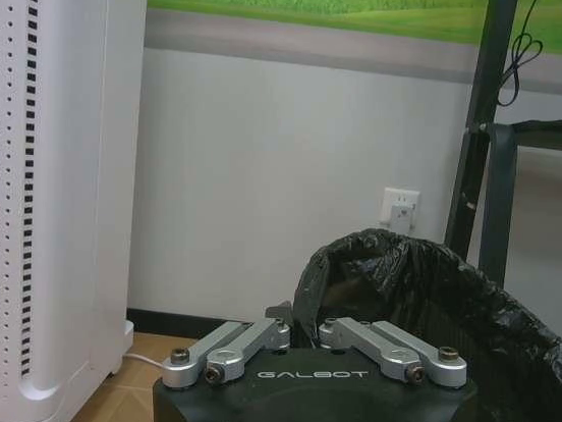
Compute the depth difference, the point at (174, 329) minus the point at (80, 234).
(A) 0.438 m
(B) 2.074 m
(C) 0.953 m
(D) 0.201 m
A
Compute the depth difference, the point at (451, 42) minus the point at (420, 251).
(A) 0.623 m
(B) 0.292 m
A
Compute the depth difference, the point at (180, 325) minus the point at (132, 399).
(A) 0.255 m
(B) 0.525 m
A
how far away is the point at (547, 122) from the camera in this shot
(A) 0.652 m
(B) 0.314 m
A
